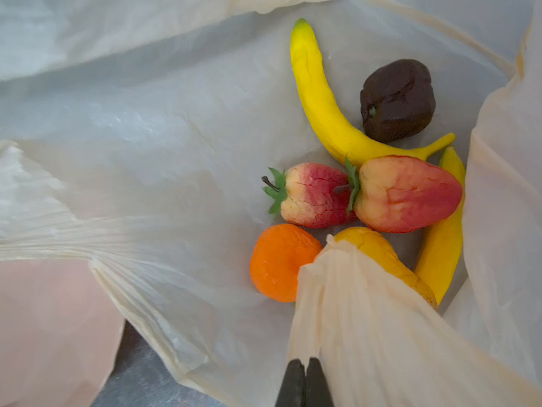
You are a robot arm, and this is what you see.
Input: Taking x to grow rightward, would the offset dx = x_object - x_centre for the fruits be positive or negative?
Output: positive
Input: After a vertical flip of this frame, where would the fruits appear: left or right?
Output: right
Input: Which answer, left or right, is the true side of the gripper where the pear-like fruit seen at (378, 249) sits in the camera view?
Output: right
